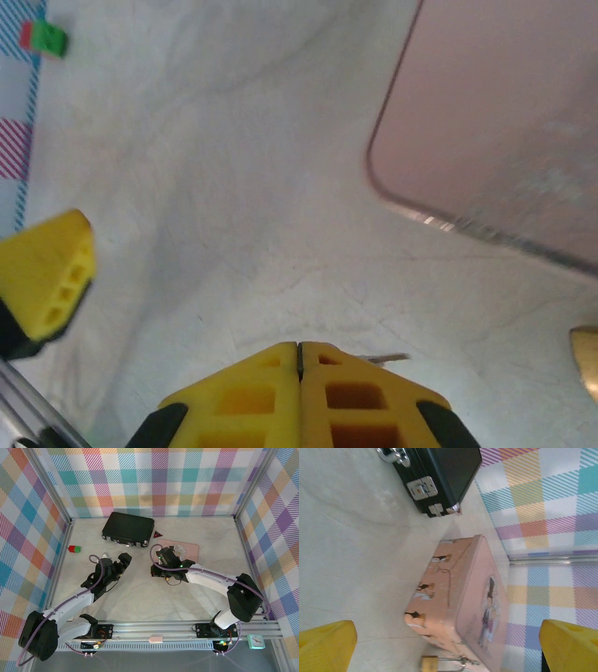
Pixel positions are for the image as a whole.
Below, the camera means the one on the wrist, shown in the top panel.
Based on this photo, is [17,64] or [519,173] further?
[17,64]

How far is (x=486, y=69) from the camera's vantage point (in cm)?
9.7

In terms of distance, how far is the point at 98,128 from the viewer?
391 millimetres

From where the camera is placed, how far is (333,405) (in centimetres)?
7.3

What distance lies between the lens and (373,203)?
20.6 cm

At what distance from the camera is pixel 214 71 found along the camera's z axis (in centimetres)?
28.8

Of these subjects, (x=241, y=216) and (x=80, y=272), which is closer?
(x=80, y=272)

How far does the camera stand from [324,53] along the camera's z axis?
22.9 cm

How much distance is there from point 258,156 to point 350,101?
75mm

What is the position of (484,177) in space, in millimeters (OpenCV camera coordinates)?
(50, -13, 96)

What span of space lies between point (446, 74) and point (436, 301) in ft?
0.388

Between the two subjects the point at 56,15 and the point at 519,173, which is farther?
the point at 56,15

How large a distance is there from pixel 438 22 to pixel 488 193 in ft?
0.170

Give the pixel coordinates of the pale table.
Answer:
[234, 187]

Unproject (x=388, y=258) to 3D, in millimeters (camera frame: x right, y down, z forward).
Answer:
(51, 18, 200)

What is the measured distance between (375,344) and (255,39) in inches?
8.72

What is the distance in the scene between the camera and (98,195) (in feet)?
1.265

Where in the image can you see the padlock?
(587,359)

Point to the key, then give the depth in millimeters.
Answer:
[388,357], 197 millimeters

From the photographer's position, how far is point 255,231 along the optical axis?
0.839 ft
